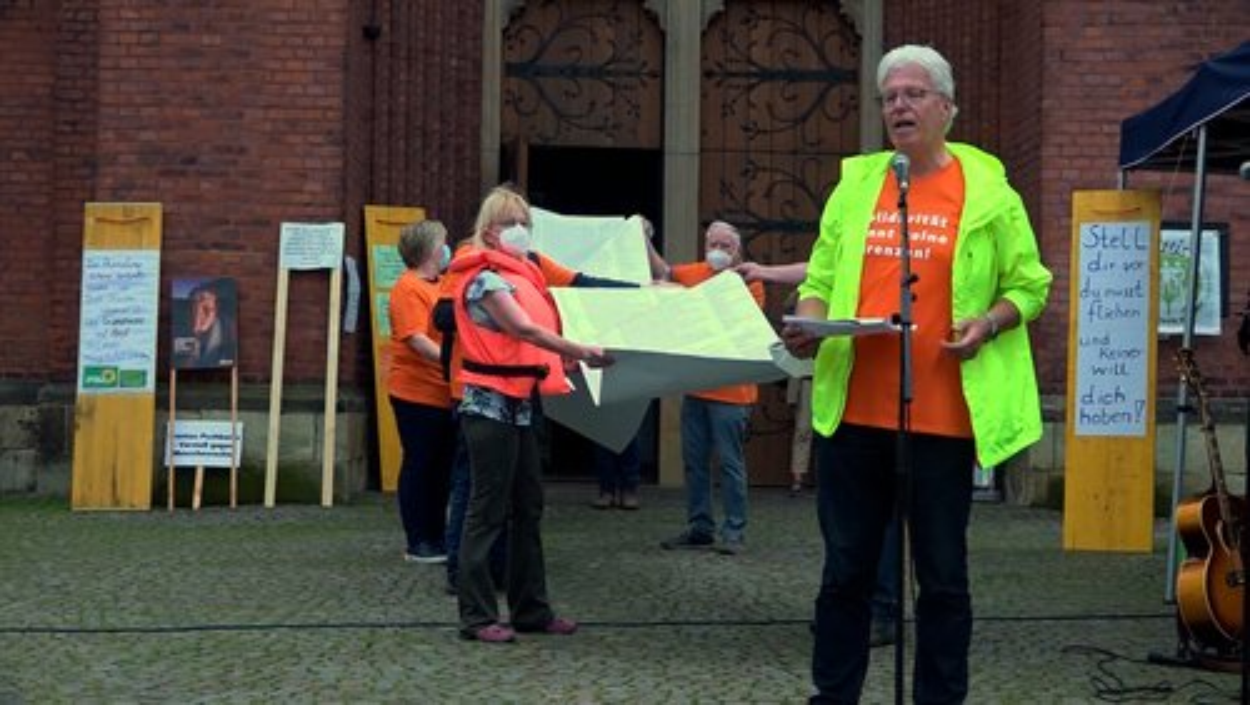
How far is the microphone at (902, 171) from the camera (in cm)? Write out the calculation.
Opposite edges: (899, 152), (900, 196)
Actual size parallel to the image plane ≈ 11.0 cm
Apparent size = √((900 - 899)² + (196 - 152)²) = 44 px
Focal length ≈ 1850 px
Distance from the camera = focal length · actual size / apparent size = 1850 · 11.0 / 44 = 462.5 cm
